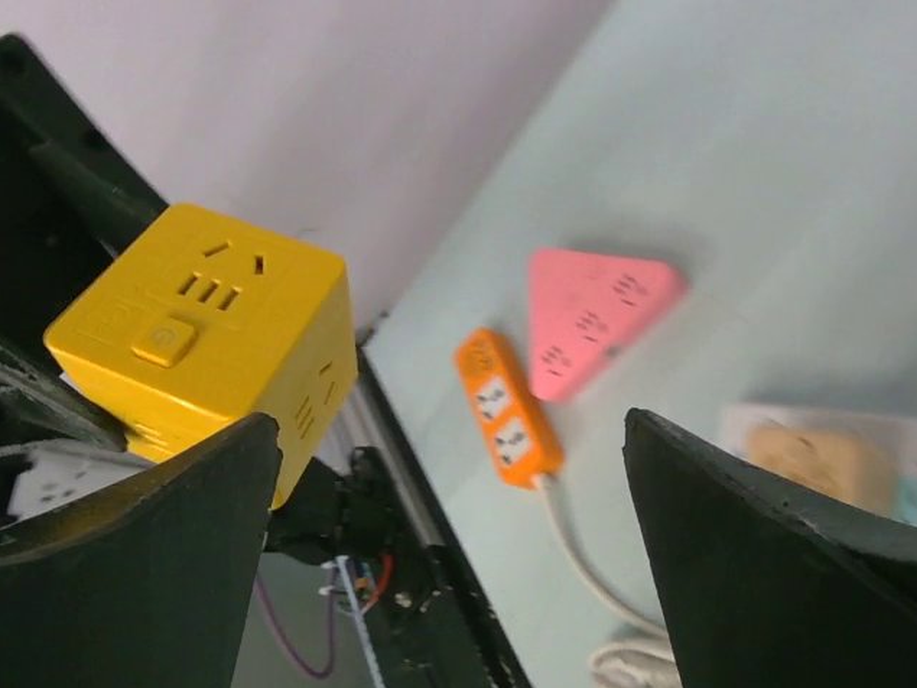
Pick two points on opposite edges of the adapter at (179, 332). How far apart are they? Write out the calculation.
Real size: about 8.0 cm
Endpoints: (82, 295), (345, 396)
Size in the image = sqrt((345 - 82)^2 + (396 - 295)^2) = 282 px
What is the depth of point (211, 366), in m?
0.154
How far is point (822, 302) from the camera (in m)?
0.411
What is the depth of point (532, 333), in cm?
54.4
